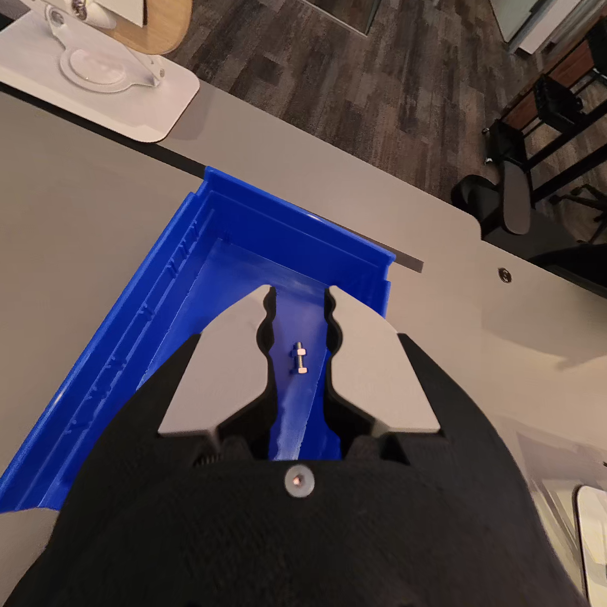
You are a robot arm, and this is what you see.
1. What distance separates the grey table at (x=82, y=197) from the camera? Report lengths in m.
0.300
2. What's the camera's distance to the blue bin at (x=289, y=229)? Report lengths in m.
0.282
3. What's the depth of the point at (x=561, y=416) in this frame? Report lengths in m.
0.452
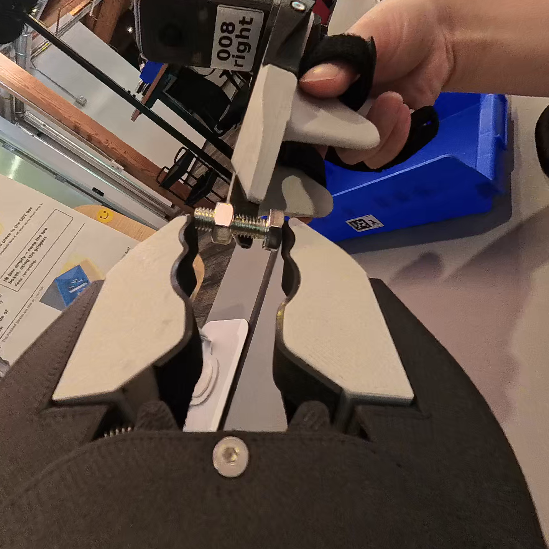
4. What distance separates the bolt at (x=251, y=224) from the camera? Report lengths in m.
0.124
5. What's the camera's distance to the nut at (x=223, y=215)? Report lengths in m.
0.120
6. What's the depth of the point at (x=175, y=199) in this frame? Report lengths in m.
2.965
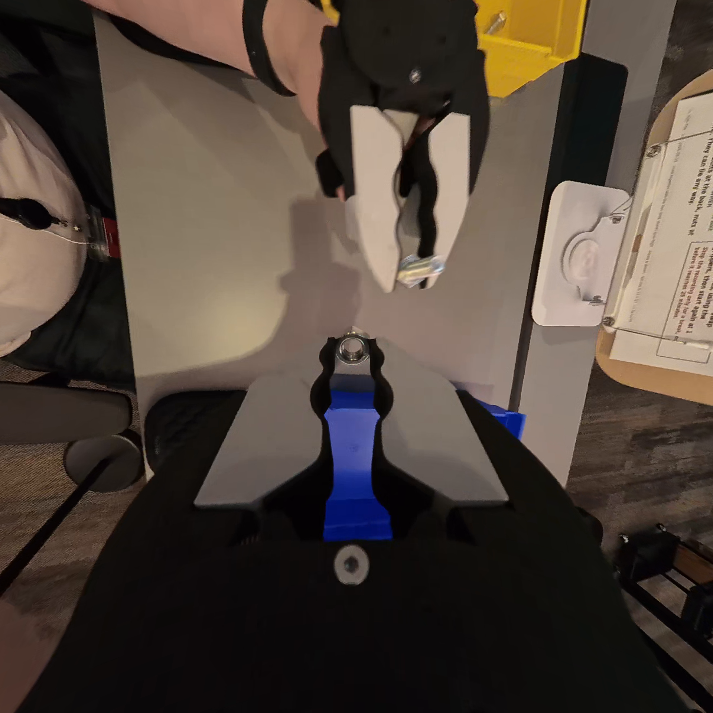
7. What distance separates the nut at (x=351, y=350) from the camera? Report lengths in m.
0.147
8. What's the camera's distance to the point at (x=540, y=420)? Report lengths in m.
0.572
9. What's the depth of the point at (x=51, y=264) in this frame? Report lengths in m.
0.368
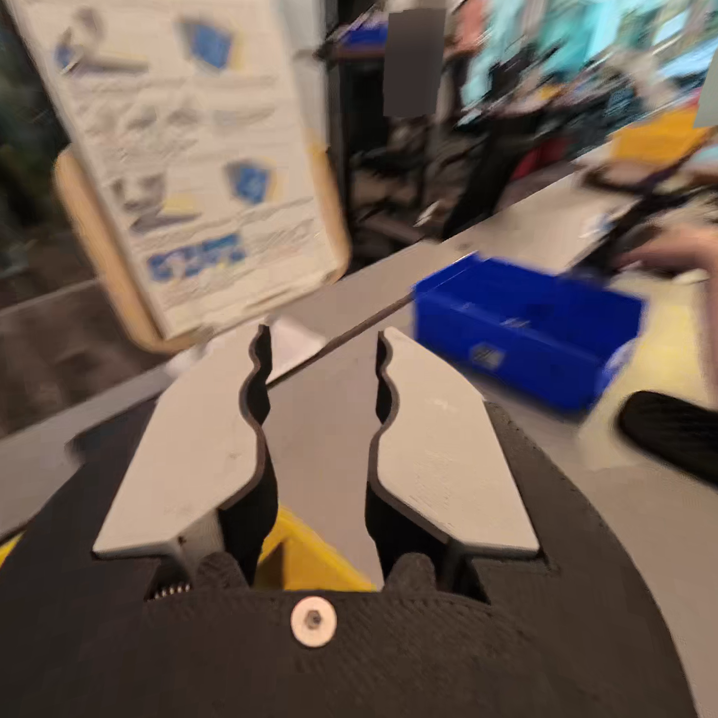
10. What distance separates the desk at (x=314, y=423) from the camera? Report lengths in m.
0.514
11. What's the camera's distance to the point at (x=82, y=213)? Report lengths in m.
0.352
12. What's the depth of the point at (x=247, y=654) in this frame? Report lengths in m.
0.046
